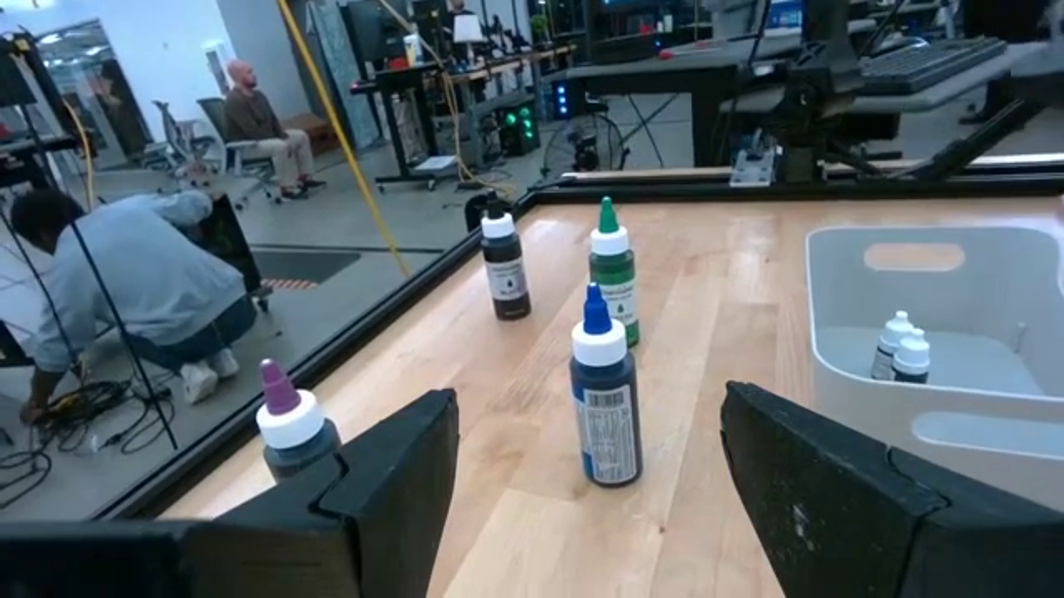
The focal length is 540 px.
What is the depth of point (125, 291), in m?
1.60
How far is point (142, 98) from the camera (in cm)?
415.9
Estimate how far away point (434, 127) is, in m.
4.38
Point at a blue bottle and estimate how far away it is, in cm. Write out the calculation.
Position in the image: (600, 364)
Endpoints: (572, 389), (635, 381)
Size in pixels = sqrt((635 - 572)^2 + (389 - 381)^2) = 64 px
Actual size: about 3.3 cm
Distance = focal length * actual size / size in pixels = 540 * 3.3 / 64 = 27.8 cm
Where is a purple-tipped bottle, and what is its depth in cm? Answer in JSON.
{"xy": [301, 437], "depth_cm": 25.2}
